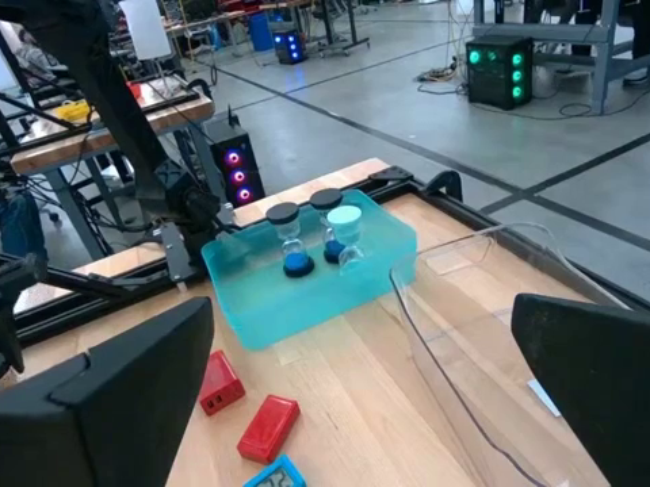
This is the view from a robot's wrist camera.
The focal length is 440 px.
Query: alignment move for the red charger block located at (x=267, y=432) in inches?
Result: left 2.6, down 10.1
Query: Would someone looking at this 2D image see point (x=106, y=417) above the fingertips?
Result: no
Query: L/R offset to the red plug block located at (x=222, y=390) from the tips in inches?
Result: left 4.7
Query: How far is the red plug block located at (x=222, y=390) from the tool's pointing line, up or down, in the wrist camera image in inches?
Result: down 9.8
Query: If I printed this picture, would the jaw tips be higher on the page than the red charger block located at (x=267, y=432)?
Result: yes
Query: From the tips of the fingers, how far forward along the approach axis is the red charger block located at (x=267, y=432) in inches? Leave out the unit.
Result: 8.8
